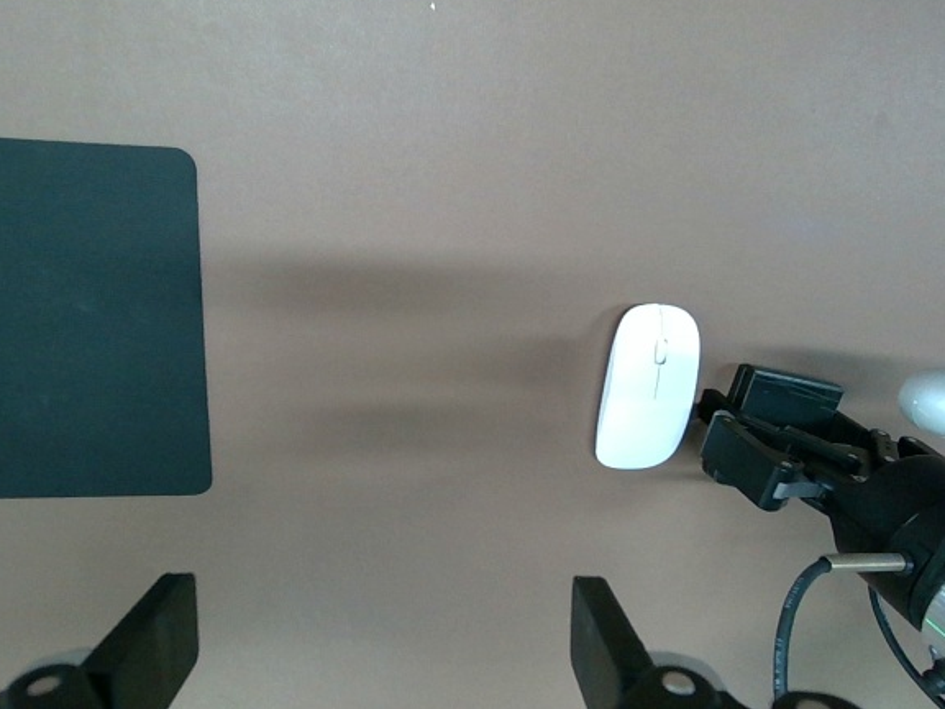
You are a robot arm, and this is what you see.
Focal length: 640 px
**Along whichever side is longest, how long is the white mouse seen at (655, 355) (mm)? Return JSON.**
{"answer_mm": 110}

